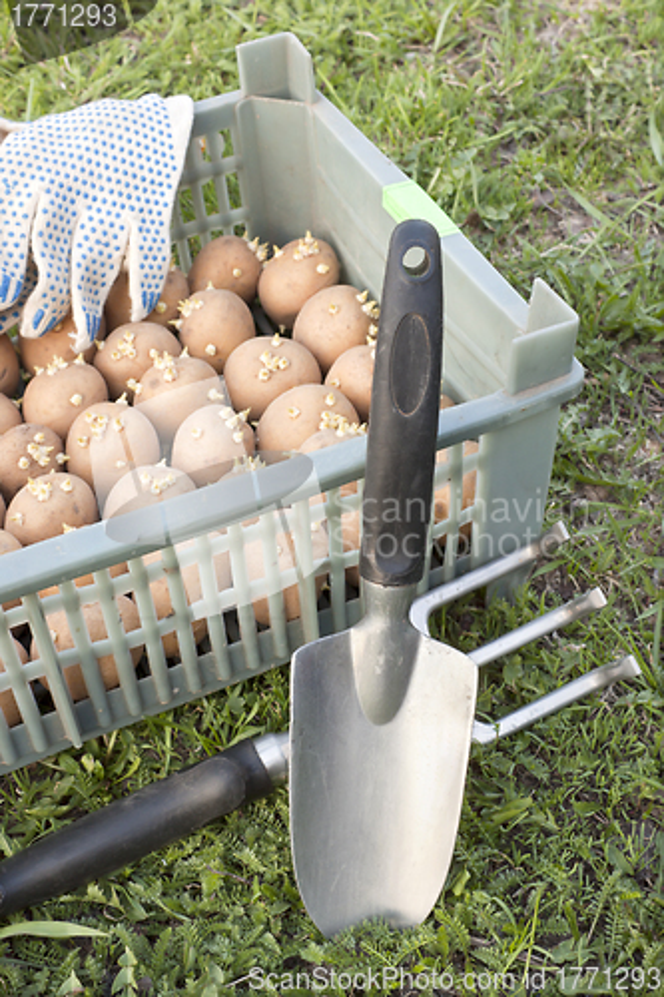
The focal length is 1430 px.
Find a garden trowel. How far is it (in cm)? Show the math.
Pixel: (387, 664)
Edge pixels: (357, 922), (417, 222)
Apparent size = √((417 − 357)² + (922 − 222)²) = 703 px
Physical size ≈ 30.2 cm
Distance from the camera = focal length × physical size / apparent size = 1430 × 30.2 / 703 = 61.4 cm
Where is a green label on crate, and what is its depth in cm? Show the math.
Pixel: (415, 206)
Edge pixels: (383, 188), (457, 230)
Apparent size = √((457 − 383)² + (230 − 188)²) = 85 px
Physical size ≈ 4.1 cm
Distance from the camera = focal length × physical size / apparent size = 1430 × 4.1 / 85 = 69.0 cm
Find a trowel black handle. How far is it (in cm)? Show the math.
Pixel: (403, 411)
Edge pixels: (391, 583), (419, 224)
Apparent size = √((419 − 391)² + (583 − 224)²) = 360 px
Physical size ≈ 13.8 cm
Distance from the camera = focal length × physical size / apparent size = 1430 × 13.8 / 360 = 54.8 cm
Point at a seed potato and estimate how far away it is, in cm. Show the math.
Pixel: (94, 637)
Edge pixels: (46, 686), (134, 603)
Apparent size = √((134 − 46)² + (686 − 603)²) = 121 px
Physical size ≈ 5.5 cm
Distance from the camera = focal length × physical size / apparent size = 1430 × 5.5 / 121 = 65.0 cm
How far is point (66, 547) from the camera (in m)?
0.571
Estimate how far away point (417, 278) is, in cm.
53.0
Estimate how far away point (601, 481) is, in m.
0.784
